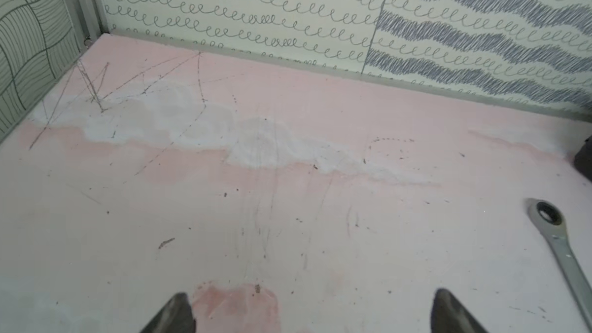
The wrench at pixel (572, 271), left of the hand or right of it?
A) right
B) left

A

